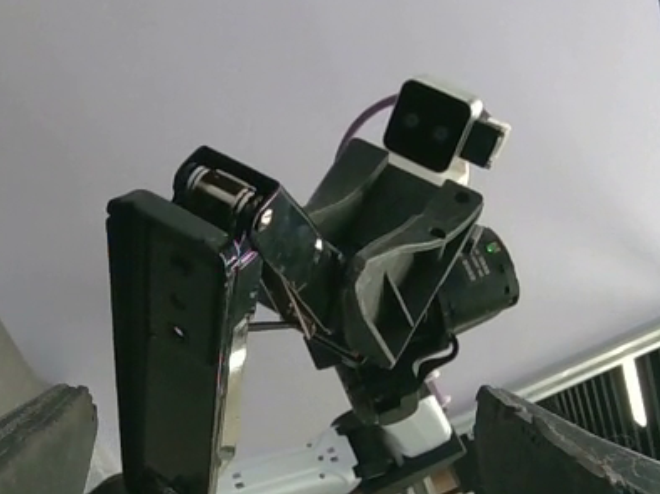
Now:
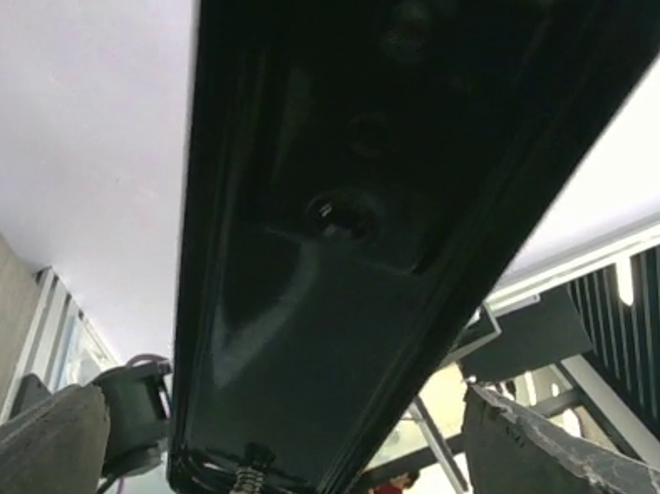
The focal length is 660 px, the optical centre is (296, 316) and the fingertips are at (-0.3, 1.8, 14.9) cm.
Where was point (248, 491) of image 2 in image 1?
out of view
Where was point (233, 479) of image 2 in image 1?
[162, 493]
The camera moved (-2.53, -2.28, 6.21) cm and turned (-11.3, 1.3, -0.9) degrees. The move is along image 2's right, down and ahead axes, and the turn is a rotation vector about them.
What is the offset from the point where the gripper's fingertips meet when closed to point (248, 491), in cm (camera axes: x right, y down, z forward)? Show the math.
Match in image 1: out of view, so can't triangulate
Estimated depth ≈ 13.3 cm
Right of the camera = (x − centre x) × depth ÷ focal length = (248 − 296) × 13.3 ÷ 660 = -1.0 cm
Down from the camera = (y − centre y) × depth ÷ focal length = (491 − 316) × 13.3 ÷ 660 = 3.5 cm
From the fingertips = (right, down, depth) − fingertips = (-1.0, 3.5, 13.3) − (-0.3, 1.8, 14.9) = (-0.7, 1.7, -1.6) cm
Between the fingers? yes
